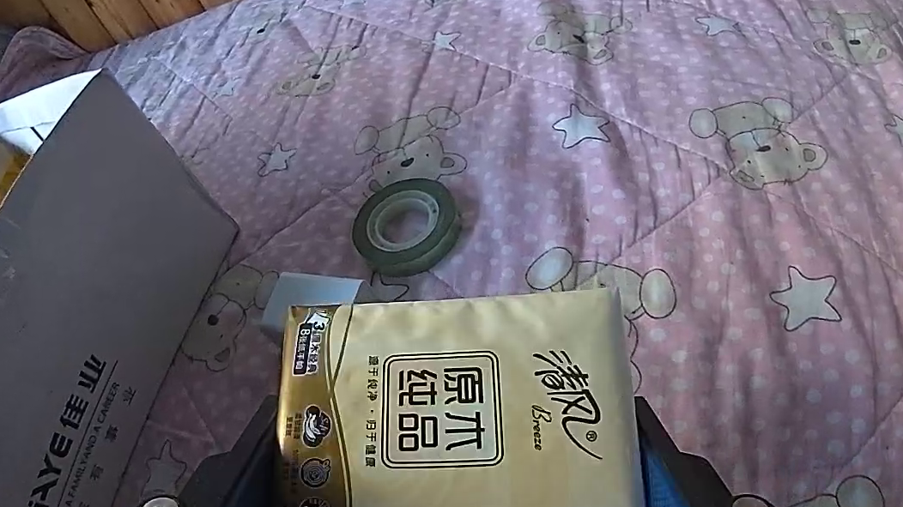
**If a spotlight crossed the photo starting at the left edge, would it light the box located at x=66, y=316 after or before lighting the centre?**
Before

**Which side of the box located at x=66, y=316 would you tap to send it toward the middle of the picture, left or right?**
Left

